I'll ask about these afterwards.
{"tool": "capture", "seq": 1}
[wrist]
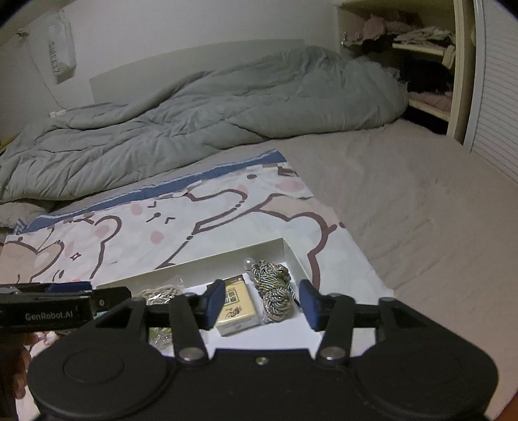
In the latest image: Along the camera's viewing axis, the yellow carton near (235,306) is 29.1 centimetres out.
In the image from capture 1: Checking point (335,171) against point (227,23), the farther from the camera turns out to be point (227,23).
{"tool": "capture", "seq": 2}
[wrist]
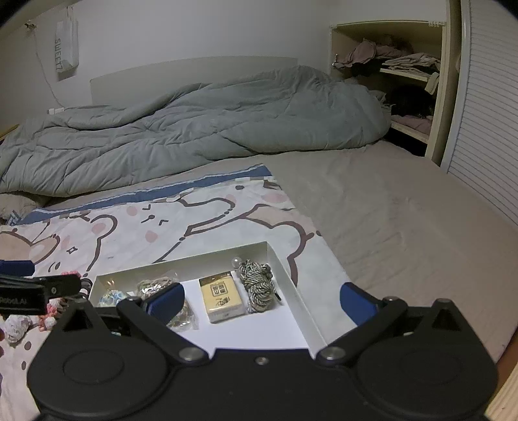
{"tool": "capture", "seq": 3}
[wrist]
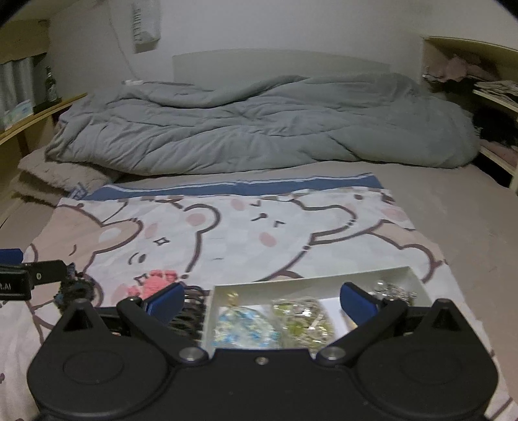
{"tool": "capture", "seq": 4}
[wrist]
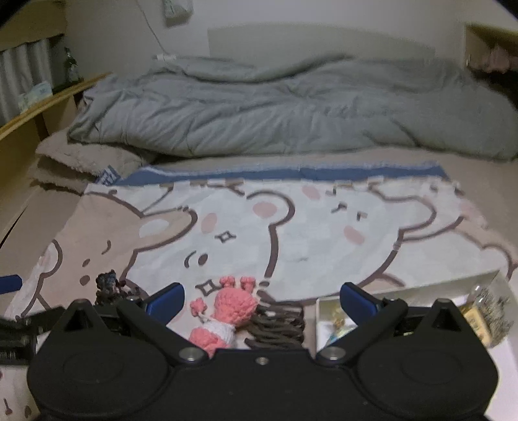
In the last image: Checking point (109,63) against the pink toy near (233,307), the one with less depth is the pink toy near (233,307).
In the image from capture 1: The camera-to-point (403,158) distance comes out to 62.0 centimetres.
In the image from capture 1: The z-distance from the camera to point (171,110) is 84.1 centimetres.
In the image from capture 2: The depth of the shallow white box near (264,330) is 32.0 centimetres.
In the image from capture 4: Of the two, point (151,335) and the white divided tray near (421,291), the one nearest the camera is point (151,335).
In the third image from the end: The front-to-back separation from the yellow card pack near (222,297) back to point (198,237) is 15.4 centimetres.
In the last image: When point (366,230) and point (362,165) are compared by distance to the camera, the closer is point (366,230).
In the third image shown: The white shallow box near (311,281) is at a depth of 33.9 centimetres.
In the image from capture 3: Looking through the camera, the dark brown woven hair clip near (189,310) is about 30.6 centimetres away.
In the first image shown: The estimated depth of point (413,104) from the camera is 81.2 centimetres.
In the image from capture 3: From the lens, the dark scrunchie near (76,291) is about 31.3 centimetres away.
